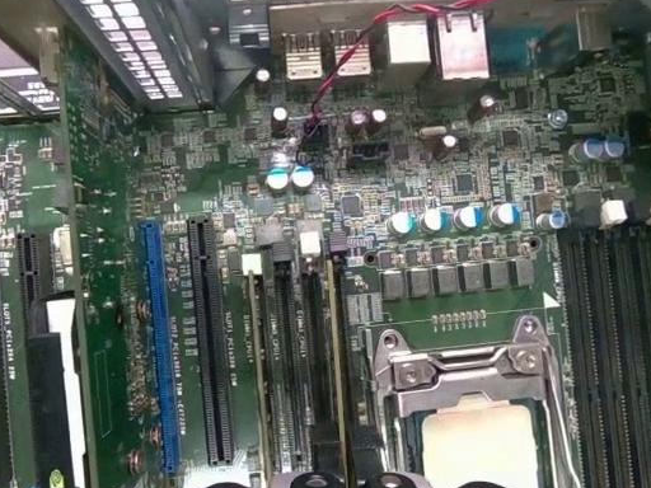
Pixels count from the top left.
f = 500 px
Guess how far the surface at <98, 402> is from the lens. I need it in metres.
About 0.121 m.
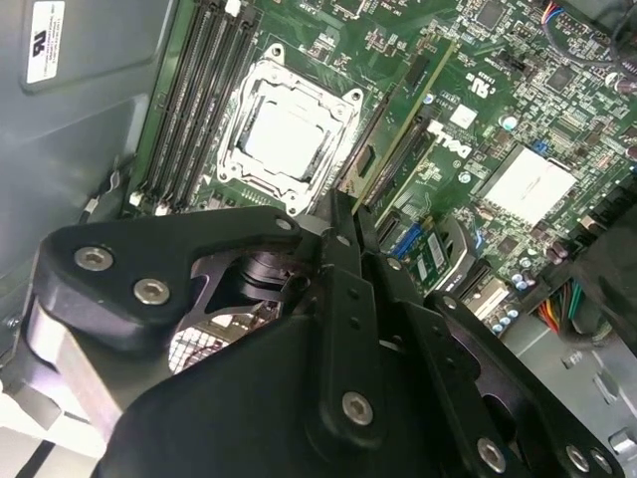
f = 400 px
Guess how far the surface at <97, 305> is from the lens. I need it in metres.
About 0.065 m.
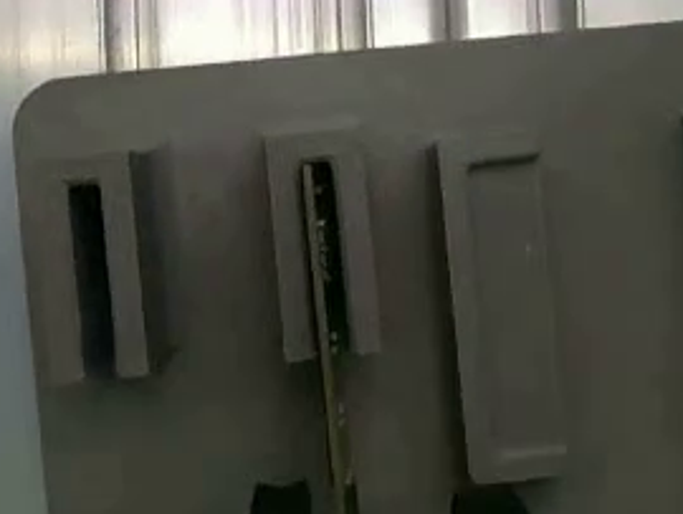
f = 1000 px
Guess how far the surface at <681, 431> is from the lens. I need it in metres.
About 0.185 m.
